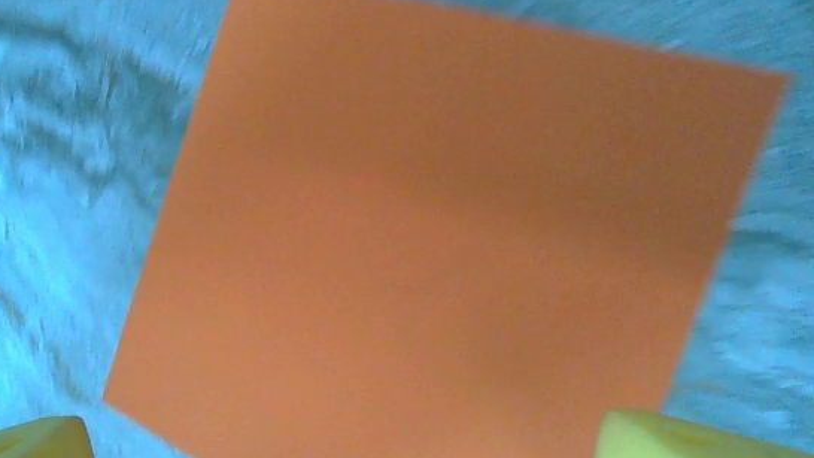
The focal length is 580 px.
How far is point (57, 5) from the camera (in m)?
0.280
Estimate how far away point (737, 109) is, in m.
0.169
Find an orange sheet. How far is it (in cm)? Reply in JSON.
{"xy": [437, 243], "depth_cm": 20.1}
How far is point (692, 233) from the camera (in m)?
0.171
